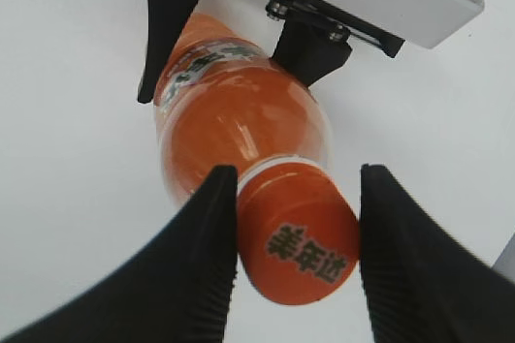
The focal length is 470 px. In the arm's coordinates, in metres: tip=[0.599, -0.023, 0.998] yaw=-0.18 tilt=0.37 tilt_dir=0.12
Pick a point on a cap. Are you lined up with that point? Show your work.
Cap: at (299, 245)
Where the gripper would land: (301, 205)
Gap right in the picture ≈ -0.007 m
Gap up in the picture ≈ 0.000 m
Picture right, in the arm's axes = (cos(yaw), sin(yaw)) = (cos(-0.18), sin(-0.18)) = (0.984, -0.179)
Picture up, in the arm's axes = (-sin(yaw), cos(yaw)) = (0.179, 0.984)
Move = gap right × picture right + gap up × picture up = -0.007 × (0.984, -0.179) + 0.000 × (0.179, 0.984) = (-0.007, 0.001) m
Target = tip + move = (0.599, -0.023) + (-0.007, 0.001) = (0.592, -0.022) m
Distance to move = √((-0.007)² + 0.001²) = 0.007 m
Lined up (within 0.02 m)? 0.007 < 0.02, so yes
